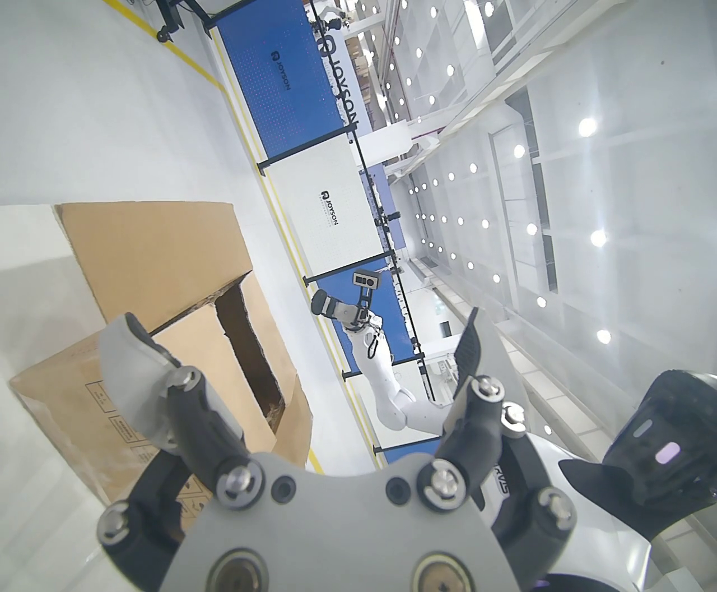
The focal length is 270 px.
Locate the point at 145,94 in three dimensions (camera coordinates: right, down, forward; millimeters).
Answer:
(-1145, -1197, 1450)

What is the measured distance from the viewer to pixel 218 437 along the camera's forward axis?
67 mm

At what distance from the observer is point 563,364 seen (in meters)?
5.429

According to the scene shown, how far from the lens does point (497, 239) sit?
636.1 centimetres

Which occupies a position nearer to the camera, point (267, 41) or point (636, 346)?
point (267, 41)

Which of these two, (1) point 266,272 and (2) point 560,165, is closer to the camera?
(1) point 266,272

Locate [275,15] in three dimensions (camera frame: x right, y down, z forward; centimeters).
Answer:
(-65.7, -280.3, 244.1)

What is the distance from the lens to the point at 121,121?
1.225 m

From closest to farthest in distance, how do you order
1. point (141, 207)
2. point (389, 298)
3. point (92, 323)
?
point (141, 207)
point (92, 323)
point (389, 298)

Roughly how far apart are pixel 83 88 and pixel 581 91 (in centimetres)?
592.2

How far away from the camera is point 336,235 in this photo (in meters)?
3.064

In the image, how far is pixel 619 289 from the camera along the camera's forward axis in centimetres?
396.2

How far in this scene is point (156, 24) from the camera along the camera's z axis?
5.625 ft

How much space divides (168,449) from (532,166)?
6.716 metres

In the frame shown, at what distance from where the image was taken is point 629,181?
3.420 metres

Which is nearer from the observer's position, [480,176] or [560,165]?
[560,165]

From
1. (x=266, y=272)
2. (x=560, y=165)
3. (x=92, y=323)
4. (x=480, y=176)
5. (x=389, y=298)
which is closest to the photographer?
(x=92, y=323)

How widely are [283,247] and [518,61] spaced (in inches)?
189.05

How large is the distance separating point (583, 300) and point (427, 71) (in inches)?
241.12

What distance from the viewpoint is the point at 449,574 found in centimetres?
4.6

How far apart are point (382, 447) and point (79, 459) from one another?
13.534ft

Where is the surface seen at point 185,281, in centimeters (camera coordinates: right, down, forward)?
(-17.6, -2.2, 29.5)

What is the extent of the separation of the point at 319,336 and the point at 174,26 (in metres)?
3.059
